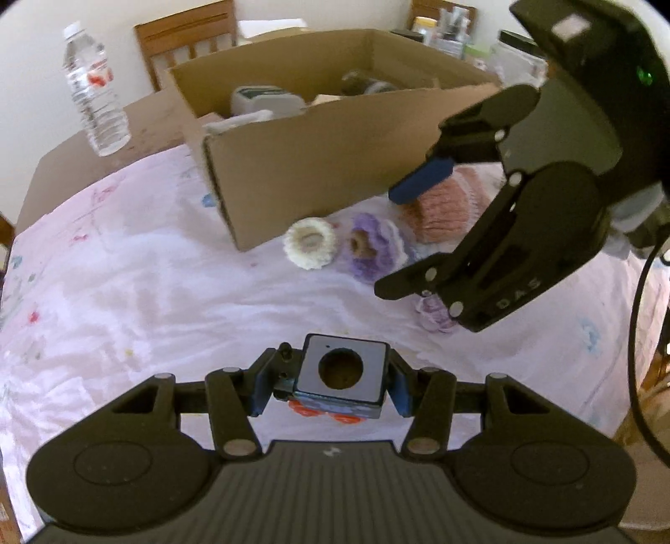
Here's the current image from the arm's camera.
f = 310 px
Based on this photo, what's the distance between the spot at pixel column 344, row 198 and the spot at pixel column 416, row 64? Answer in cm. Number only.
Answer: 23.4
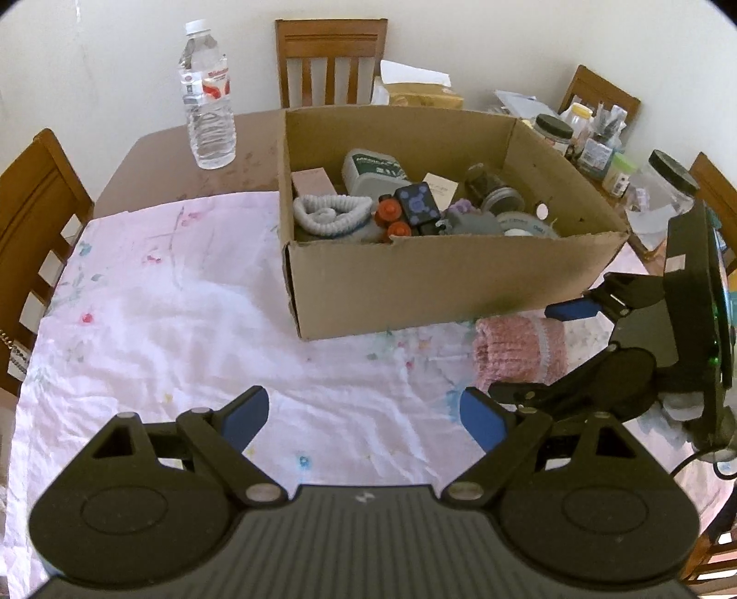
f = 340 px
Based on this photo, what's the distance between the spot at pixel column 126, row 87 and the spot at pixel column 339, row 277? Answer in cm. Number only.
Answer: 136.4
